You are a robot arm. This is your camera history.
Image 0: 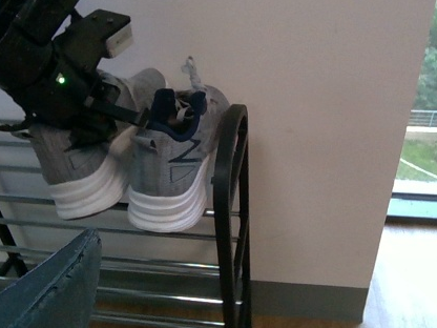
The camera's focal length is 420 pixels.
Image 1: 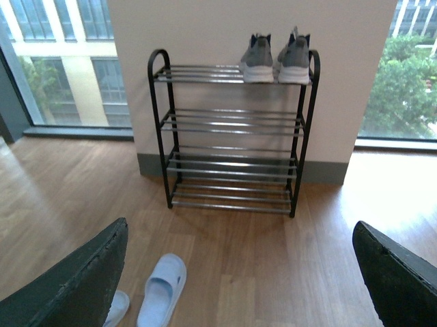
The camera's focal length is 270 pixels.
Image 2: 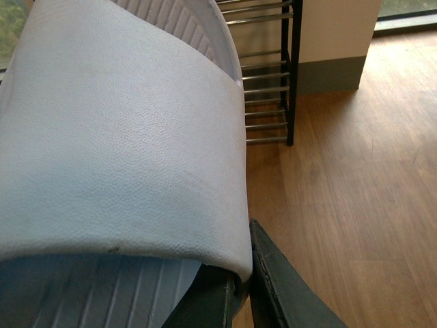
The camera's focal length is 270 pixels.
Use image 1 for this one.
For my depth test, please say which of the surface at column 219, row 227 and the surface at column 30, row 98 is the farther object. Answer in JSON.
{"answer": "surface at column 30, row 98"}
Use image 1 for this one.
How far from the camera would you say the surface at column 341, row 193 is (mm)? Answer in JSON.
{"answer_mm": 1137}
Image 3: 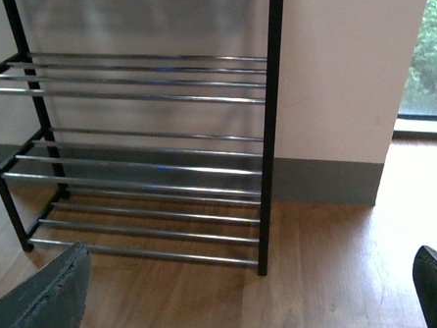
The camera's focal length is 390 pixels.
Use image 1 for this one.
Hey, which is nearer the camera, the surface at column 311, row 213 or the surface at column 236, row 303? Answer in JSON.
{"answer": "surface at column 236, row 303"}
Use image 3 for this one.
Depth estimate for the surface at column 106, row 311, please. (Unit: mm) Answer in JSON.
{"answer_mm": 698}
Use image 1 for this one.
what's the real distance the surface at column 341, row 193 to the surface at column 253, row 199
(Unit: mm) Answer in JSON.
{"answer_mm": 387}
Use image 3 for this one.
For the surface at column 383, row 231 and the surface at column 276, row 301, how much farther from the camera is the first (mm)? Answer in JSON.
{"answer_mm": 141}
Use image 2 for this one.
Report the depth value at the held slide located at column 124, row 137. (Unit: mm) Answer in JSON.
{"answer_mm": 61}
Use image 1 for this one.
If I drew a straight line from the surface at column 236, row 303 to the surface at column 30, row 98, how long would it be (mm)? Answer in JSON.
{"answer_mm": 1620}
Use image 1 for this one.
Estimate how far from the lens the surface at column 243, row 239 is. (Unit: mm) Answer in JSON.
{"answer_mm": 916}
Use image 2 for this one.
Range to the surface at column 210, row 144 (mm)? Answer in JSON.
{"answer_mm": 74}
